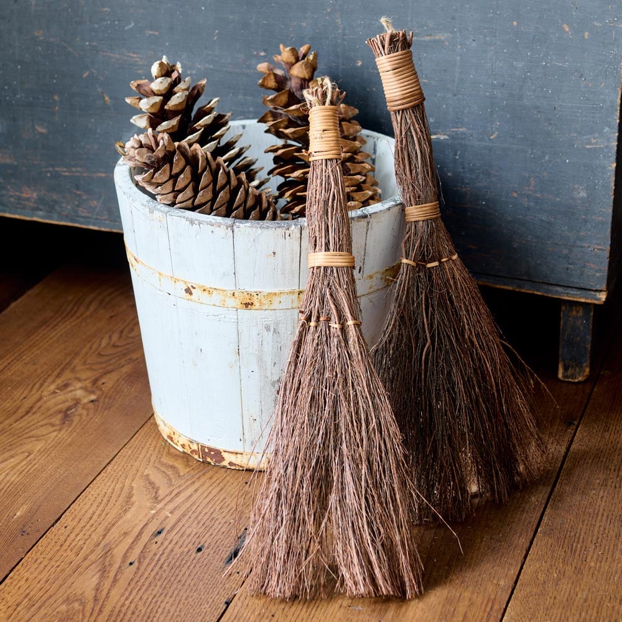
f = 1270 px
1. Tell me the width of the pine cone at [297, 132] in the real world. (in centimeters) A rough figure will do. Write numbers in words.
ten centimetres
2. To pick up the wooden bucket at [236, 305], how wide is it across? (in centimeters) A rough figure will do. Write numbers in words.
twenty-seven centimetres
3. For the log: distance between the wooden bucket at [236, 305] and the broom handle at [408, 123]? (in centimeters) A rough figure will do. Write numbers in words.
twenty-three centimetres
4. How long is the broom handle at [408, 123]? (in centimeters) A rough figure will do. Write numbers in words.
eighteen centimetres
5. How long is it, the broom at [331, 425]? (in centimeters) A rough figure will do. Write numbers in words.
forty-four centimetres
6. depth from camera for the rusty metal band at [241, 294]
(in centimeters) A rough figure will do. Write numbers in words.
one hundred fifteen centimetres
